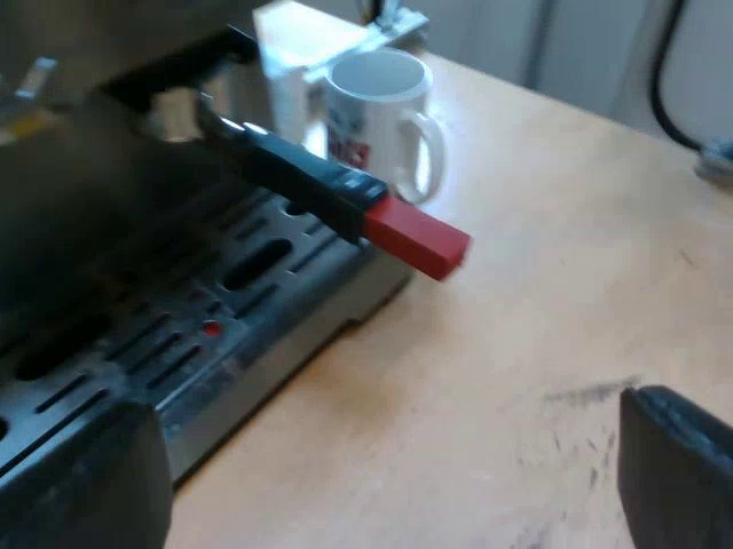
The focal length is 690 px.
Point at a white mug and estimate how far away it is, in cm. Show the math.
Location: (378, 88)
Endpoints: (328, 128), (437, 124)
Apparent size = √((437 − 328)² + (128 − 124)²) = 109 px
True size ≈ 8.6 cm
Distance from the camera = focal length × true size / apparent size = 690 × 8.6 / 109 = 54.4 cm
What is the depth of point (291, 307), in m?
0.40
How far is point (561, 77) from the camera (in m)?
1.36
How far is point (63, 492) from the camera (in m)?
0.09
